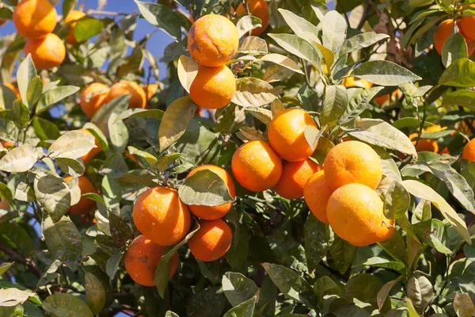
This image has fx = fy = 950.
I'd like to know the width of the green leaf at 385,73. Answer in centimeters. Round it. Answer: 3 cm
how long the green leaf at 385,73 in real life
Answer in centimeters. Round it. Answer: 9 cm
What's the distance from my viewpoint to the green leaf at 385,73? Answer in centimeters. Round it. Answer: 124 cm
